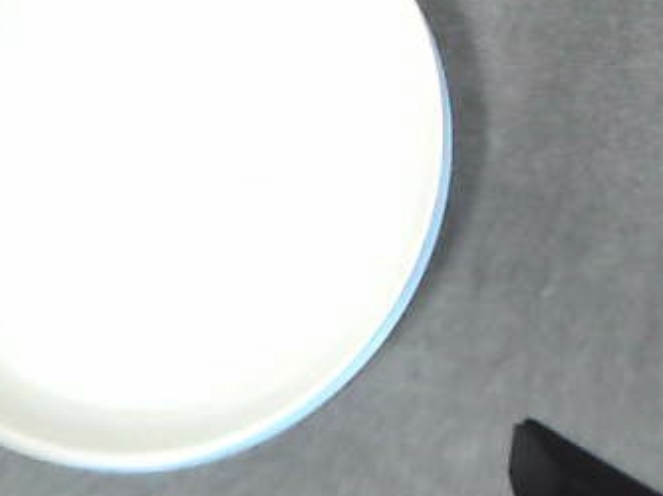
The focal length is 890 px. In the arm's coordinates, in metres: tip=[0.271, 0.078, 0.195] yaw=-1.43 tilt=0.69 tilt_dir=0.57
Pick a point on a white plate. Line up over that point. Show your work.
White plate: at (141, 139)
Where the gripper would land: (400, 460)
Offset right in the image ≈ -0.085 m
Offset up in the image ≈ 0.111 m
Image right, in the arm's axes = (cos(yaw), sin(yaw)) = (cos(-1.43), sin(-1.43)) = (0.140, -0.990)
Image up, in the arm's axes = (-sin(yaw), cos(yaw)) = (0.990, 0.140)
Move = offset right × image right + offset up × image up = -0.085 × (0.140, -0.990) + 0.111 × (0.990, 0.140) = (0.098, 0.100) m
New position = tip + move = (0.271, 0.078) + (0.098, 0.100) = (0.369, 0.178) m
Distance to move = √(0.098² + 0.100²) = 0.140 m
Lined up before moving (within 0.02 m)? 0.140 ≥ 0.02, so no
